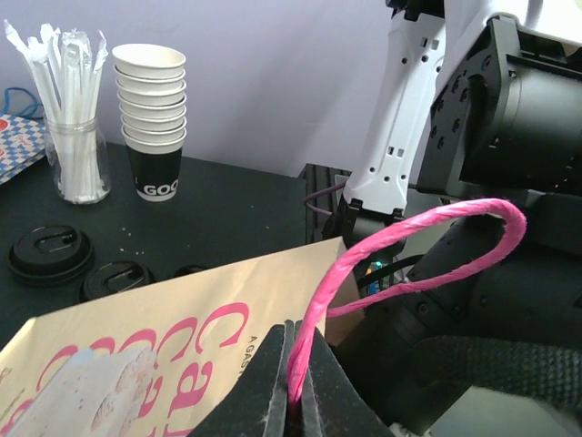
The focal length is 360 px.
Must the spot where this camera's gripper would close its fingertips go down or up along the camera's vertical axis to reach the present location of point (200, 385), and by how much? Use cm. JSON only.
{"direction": "down", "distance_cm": 4.2}

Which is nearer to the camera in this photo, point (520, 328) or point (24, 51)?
point (520, 328)

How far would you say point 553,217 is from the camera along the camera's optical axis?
12.3 centimetres

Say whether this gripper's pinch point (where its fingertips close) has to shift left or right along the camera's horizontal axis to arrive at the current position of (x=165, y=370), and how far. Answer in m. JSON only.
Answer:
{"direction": "left", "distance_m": 0.063}

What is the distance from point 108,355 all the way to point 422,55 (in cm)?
35.4

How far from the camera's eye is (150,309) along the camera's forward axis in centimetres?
19.3

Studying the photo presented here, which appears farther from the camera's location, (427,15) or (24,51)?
(24,51)

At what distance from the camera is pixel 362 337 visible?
17.7cm

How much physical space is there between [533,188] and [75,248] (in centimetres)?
45.3

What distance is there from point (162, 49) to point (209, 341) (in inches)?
17.57

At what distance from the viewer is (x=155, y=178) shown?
0.531 metres

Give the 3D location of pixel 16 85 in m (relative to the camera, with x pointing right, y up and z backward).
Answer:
(-0.512, 0.251, -0.655)

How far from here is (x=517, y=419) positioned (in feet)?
1.315

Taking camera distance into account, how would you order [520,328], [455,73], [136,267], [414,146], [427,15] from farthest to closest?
[136,267] → [414,146] → [427,15] → [455,73] → [520,328]

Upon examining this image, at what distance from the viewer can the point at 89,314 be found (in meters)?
0.210

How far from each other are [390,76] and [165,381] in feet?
1.086

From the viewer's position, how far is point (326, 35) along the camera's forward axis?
59.3 centimetres

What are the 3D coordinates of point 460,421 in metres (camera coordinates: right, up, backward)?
(0.184, -0.219, -0.385)

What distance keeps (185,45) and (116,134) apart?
0.767 ft

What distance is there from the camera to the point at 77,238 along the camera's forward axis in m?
0.430

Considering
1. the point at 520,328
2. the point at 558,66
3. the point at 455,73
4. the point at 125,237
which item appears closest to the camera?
the point at 520,328

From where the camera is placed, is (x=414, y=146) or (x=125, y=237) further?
(x=125, y=237)

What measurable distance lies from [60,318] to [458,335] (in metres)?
0.225

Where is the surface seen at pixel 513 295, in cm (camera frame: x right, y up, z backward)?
(7.6, -2.6, -12.2)

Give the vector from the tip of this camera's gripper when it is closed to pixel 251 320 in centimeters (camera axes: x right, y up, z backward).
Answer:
(-1.9, -1.3, -6.7)

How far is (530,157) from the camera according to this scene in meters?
0.149

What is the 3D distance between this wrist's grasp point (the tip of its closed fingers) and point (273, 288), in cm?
7.3
